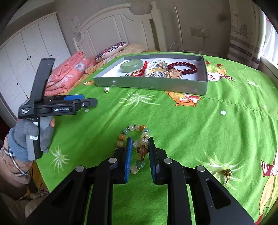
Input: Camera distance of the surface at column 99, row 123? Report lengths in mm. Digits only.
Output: 189
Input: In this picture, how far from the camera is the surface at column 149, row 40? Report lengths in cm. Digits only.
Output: 92.6
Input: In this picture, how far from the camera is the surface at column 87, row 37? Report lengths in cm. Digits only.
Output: 115.4
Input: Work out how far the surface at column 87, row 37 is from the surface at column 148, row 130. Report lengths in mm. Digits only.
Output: 1753
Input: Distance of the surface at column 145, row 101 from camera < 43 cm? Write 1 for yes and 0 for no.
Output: 1
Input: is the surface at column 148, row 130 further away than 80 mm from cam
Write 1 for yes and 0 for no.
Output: 1
